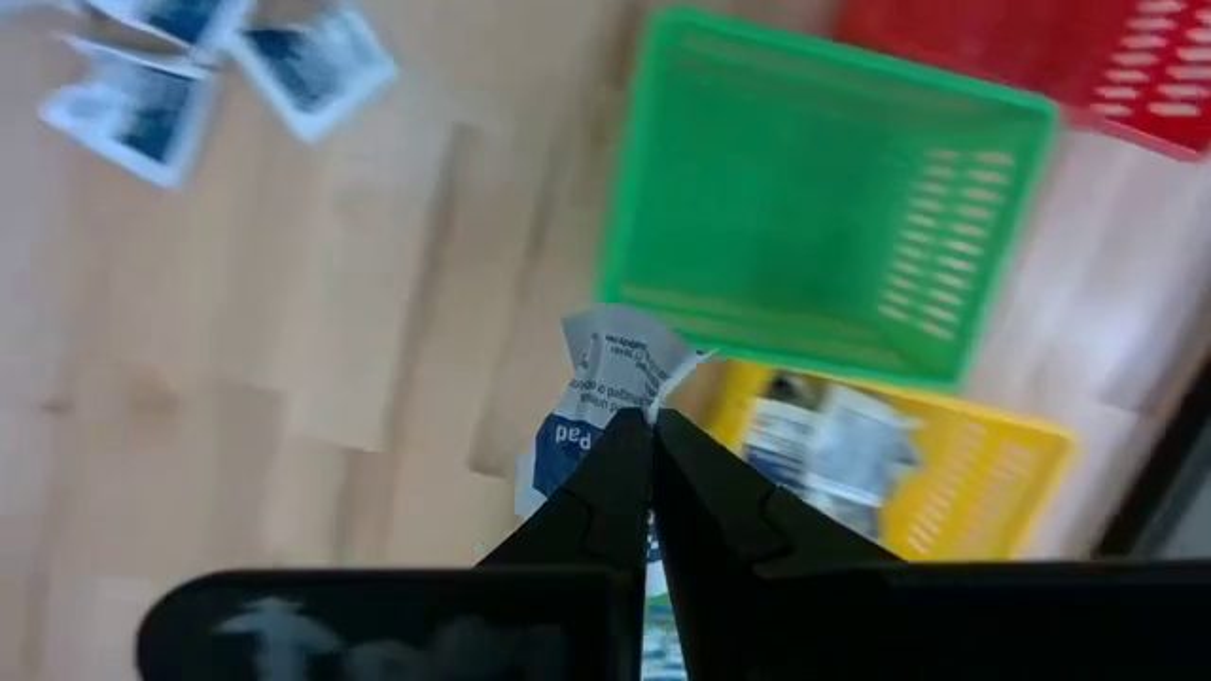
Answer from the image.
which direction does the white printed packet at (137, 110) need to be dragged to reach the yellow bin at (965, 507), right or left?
Right.

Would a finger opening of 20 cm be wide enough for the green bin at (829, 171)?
Yep.

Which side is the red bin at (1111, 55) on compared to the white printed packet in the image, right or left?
Right.

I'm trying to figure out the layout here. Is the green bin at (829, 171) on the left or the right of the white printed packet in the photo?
Right.

